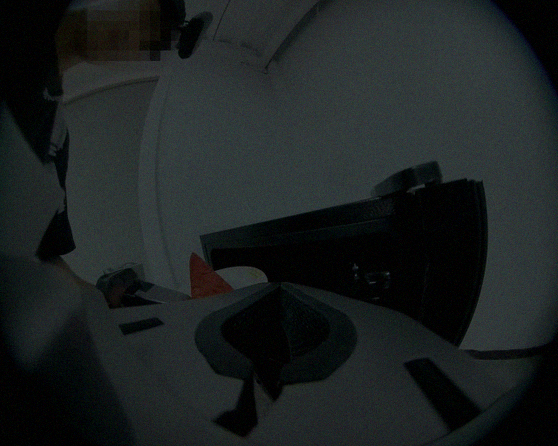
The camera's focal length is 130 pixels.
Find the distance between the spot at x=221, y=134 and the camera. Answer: about 696 mm
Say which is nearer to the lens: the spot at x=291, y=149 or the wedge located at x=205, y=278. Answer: the wedge located at x=205, y=278
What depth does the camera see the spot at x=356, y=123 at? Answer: about 508 mm
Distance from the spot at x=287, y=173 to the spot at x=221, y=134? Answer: about 509 mm
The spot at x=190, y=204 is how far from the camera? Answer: about 590 mm
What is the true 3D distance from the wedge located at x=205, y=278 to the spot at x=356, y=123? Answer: about 810 mm
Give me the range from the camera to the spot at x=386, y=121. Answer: about 397 mm
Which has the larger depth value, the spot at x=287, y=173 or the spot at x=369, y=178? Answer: the spot at x=287, y=173
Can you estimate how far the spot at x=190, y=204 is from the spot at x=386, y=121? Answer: about 1009 mm
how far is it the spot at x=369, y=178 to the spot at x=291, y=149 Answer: about 571 mm
